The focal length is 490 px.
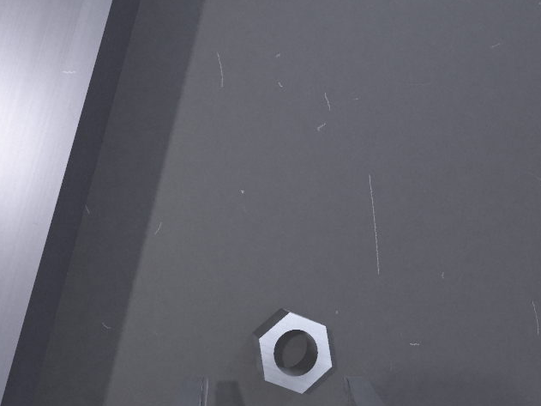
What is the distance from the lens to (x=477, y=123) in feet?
0.731

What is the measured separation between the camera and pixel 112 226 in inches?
7.22

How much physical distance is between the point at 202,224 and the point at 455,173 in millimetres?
112

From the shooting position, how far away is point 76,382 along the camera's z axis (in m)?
0.176

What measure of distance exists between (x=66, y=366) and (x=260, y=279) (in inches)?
3.07

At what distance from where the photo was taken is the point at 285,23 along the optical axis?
206 millimetres

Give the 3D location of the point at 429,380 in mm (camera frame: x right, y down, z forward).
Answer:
(65, 73, 207)

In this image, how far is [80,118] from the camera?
13.6 centimetres

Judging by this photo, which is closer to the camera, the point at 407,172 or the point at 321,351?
the point at 321,351

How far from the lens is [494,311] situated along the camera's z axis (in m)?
0.217

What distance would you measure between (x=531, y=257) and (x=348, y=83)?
0.364ft

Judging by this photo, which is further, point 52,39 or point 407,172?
point 407,172

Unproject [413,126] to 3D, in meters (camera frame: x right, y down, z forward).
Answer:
(0.061, -0.033, 0.216)

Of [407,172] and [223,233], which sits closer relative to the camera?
[223,233]

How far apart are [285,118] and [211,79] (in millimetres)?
34

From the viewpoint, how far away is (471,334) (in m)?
0.213

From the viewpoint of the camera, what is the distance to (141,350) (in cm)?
18.2
